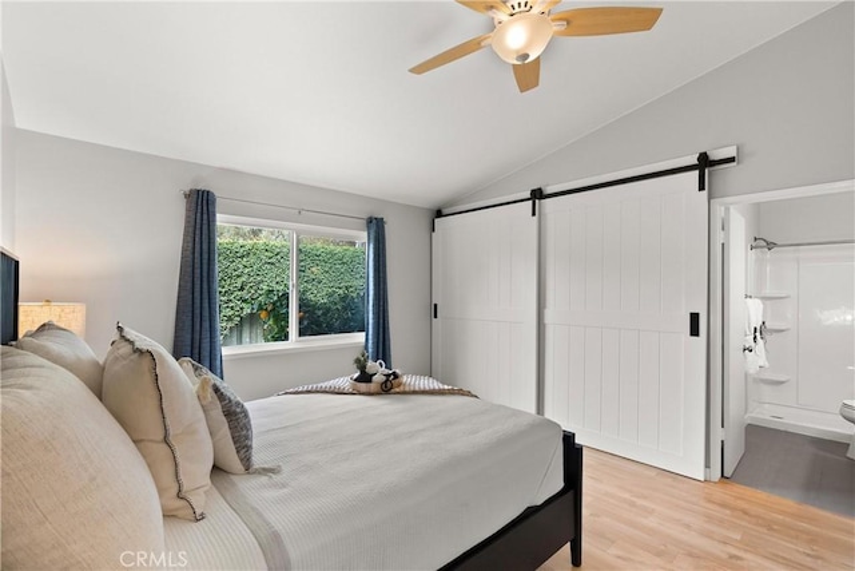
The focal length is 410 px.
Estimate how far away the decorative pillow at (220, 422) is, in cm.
139.2
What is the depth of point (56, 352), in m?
1.188
